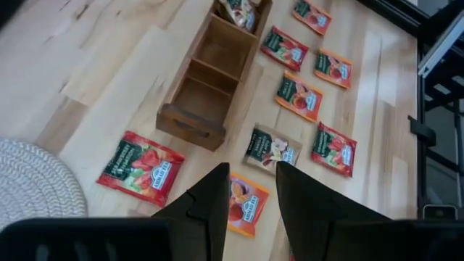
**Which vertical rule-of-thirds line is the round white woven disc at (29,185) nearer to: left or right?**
left

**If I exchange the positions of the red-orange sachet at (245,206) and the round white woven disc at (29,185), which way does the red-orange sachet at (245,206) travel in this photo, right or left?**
left

